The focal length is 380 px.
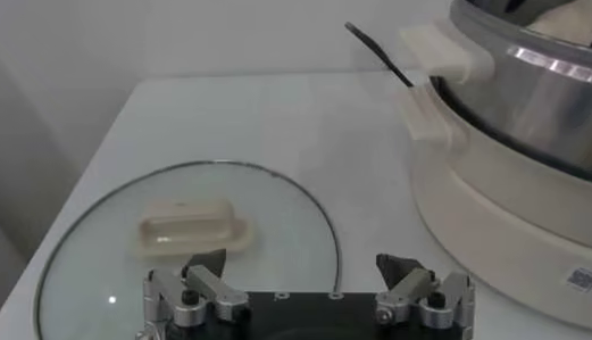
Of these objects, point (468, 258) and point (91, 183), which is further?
point (91, 183)

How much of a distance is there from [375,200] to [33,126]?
2.103 feet

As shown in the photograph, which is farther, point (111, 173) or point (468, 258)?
point (111, 173)

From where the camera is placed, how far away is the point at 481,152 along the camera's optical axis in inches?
11.07

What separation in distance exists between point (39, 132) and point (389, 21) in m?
0.66

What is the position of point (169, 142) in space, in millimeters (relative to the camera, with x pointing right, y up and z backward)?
(-171, 37, -500)

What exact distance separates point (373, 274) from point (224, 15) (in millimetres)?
456

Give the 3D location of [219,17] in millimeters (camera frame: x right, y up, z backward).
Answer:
(-122, 242, -589)

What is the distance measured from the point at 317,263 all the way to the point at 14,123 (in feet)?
2.14

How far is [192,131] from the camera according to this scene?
522mm

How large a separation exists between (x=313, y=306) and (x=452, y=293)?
6.3cm

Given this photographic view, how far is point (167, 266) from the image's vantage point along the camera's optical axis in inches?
13.27

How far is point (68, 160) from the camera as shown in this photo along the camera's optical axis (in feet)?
2.39

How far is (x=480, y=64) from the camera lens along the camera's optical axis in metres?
0.25

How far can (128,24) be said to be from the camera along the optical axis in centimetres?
58.1

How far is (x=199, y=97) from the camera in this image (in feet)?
1.95

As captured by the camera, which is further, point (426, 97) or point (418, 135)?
point (426, 97)

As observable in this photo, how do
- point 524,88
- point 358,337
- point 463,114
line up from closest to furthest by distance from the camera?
1. point 358,337
2. point 524,88
3. point 463,114

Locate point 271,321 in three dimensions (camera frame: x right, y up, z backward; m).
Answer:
(-0.010, -0.059, -0.145)

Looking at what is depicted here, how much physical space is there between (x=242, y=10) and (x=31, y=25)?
33.5 centimetres

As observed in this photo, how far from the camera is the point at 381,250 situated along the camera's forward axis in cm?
36.7

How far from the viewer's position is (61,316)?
0.992 feet

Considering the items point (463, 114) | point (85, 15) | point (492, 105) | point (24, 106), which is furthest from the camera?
point (24, 106)
